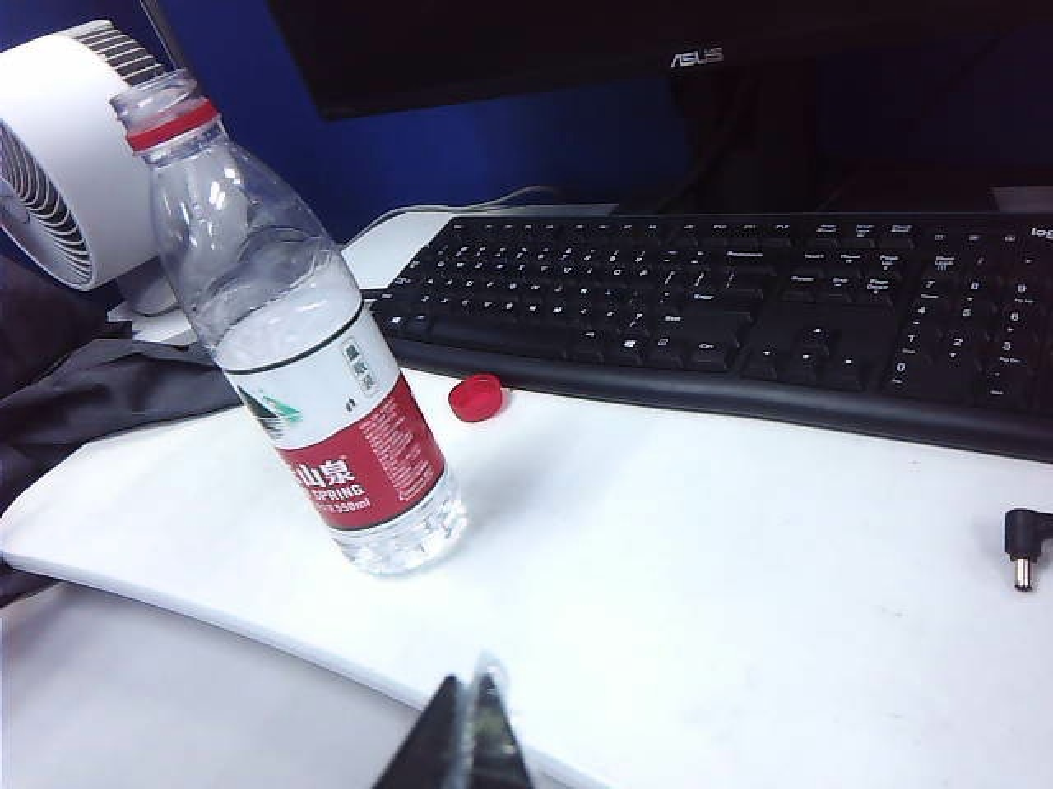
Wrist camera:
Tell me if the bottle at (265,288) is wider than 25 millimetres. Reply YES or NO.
YES
